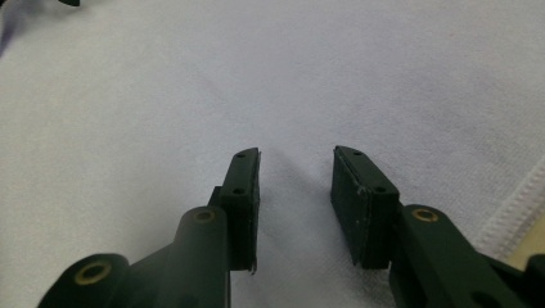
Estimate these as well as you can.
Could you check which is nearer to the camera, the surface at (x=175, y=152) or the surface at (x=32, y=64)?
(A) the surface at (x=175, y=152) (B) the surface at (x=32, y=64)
A
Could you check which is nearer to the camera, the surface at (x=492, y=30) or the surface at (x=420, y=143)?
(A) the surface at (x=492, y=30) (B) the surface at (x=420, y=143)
B
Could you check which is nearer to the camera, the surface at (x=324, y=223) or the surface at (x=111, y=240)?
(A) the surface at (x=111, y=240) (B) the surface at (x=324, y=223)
B
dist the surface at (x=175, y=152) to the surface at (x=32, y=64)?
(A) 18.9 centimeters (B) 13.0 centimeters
A
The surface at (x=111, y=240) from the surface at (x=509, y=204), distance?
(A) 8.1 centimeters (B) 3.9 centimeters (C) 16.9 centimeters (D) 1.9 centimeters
C
